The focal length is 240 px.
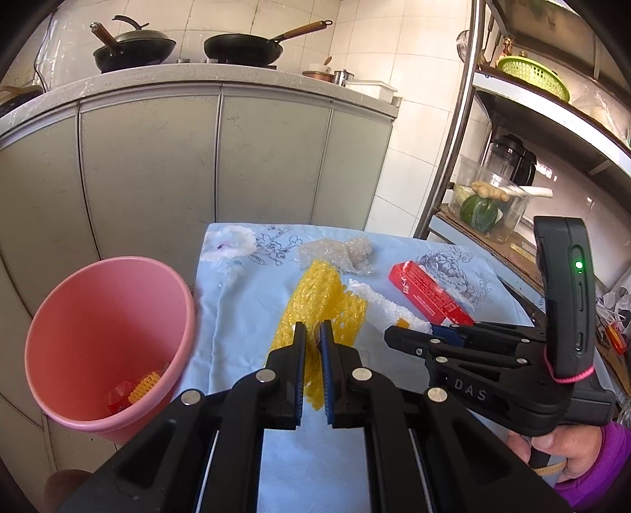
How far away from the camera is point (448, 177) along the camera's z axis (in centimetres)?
49.1

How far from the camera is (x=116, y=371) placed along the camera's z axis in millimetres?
262

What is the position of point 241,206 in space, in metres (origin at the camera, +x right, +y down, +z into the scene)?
(-0.232, -0.200, 0.745)

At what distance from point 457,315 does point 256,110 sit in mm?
692

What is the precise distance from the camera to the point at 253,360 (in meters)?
0.196

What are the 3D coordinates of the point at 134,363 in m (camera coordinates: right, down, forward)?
(-0.294, 0.157, 0.297)

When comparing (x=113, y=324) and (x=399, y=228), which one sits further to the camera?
(x=399, y=228)

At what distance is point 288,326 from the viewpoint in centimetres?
13.3

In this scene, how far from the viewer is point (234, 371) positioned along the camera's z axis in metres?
0.181

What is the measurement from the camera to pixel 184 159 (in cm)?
54.2

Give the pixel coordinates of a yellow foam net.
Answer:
(315,299)

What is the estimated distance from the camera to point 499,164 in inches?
20.82

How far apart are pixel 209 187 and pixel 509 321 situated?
783 millimetres

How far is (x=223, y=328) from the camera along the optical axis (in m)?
0.211

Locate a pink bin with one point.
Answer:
[106, 339]

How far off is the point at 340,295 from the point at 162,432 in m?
0.117

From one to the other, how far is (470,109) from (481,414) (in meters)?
0.601

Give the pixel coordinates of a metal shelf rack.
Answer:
[552,110]

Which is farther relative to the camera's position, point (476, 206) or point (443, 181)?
point (443, 181)

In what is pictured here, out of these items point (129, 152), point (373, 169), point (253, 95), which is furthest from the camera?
point (373, 169)
